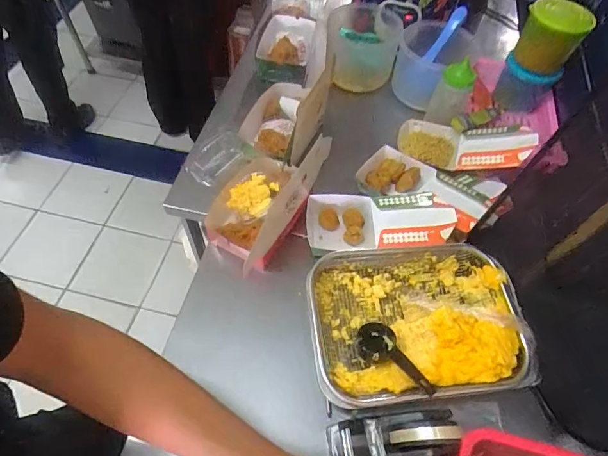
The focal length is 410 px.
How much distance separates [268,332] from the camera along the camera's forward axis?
66.2 cm

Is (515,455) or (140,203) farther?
(140,203)

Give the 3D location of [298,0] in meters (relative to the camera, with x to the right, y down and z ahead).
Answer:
(-0.014, -0.561, 1.001)

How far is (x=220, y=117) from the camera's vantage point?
0.982 metres

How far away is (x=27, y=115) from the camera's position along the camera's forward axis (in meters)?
1.580

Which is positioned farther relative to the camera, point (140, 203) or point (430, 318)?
point (140, 203)

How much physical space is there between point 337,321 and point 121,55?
1645mm

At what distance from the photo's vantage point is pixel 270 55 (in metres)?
0.879

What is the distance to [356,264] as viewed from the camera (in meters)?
0.628

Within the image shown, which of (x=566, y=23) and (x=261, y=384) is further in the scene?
(x=566, y=23)

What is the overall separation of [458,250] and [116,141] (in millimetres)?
1555

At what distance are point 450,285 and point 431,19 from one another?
623 millimetres

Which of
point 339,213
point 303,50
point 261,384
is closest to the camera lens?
point 261,384

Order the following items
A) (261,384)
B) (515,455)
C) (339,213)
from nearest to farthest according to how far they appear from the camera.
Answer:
(515,455)
(261,384)
(339,213)

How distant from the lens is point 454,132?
31.83 inches

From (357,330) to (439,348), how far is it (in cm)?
11.7

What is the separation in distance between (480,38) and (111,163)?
1454mm

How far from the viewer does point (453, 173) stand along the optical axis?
30.45 inches

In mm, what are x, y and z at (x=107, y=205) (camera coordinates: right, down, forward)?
(-763, -88, 1581)

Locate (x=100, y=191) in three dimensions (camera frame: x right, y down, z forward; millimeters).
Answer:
(-795, -144, 1585)

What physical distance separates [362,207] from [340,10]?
47.7 centimetres

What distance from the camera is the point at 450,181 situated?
736 millimetres

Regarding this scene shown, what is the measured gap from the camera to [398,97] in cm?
97.0
